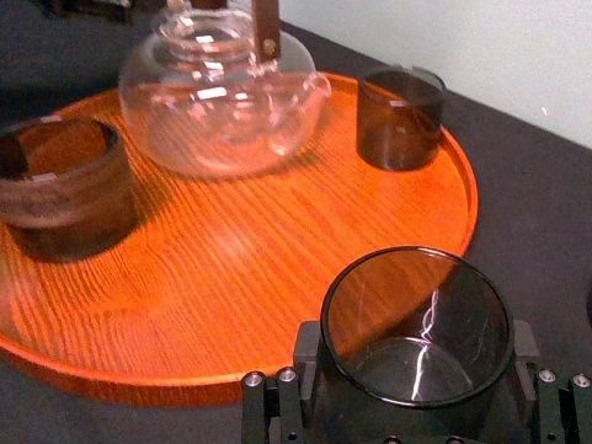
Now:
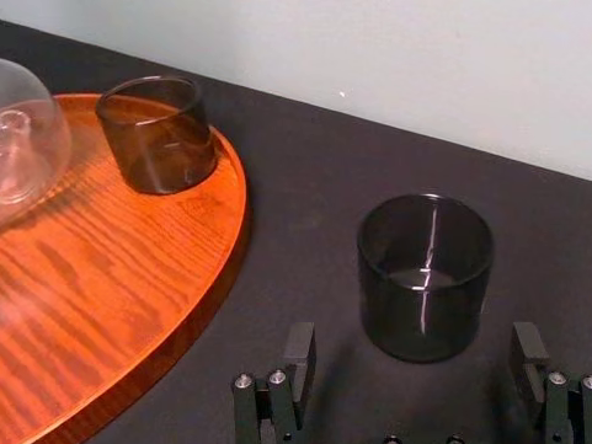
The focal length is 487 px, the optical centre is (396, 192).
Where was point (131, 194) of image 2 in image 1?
[362, 165]
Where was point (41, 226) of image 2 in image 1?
[293, 178]
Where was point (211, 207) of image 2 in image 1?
[437, 190]
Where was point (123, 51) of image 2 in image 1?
[335, 39]
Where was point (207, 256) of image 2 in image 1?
[440, 233]
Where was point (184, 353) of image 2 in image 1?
hidden
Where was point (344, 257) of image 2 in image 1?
[564, 262]
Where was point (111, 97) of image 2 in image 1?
[369, 77]
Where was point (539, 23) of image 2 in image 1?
out of view
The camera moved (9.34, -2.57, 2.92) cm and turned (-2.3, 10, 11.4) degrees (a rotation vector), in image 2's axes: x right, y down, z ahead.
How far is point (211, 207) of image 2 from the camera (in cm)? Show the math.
Match in image 1: (437, 190)
Lens distortion: small
Corrected for the turn = (437, 190) rotated by (2.3, -10, -11.4) degrees = (349, 171)
Parallax in x = 349 - 211 = 138 px
Pixels from centre = 349 - 396 = -47 px
Depth = (focal length × move right - pixels from centre × move ahead) / parallax = (487 × 9.34 - (-47) × 2.92) / 138 = (4548.58 - (-137.24)) / 138 = 4685.82 / 138 = 34.0 cm
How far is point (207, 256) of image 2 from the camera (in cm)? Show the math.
Match in image 1: (440, 233)
Lens distortion: small
Corrected for the turn = (440, 233) rotated by (2.3, -10, -11.4) degrees = (361, 212)
Parallax in x = 361 - 207 = 154 px
Pixels from centre = 361 - 396 = -35 px
Depth = (focal length × move right - pixels from centre × move ahead) / parallax = (487 × 9.34 - (-35) × 2.92) / 154 = (4548.58 - (-102.2)) / 154 = 4650.78 / 154 = 30.2 cm
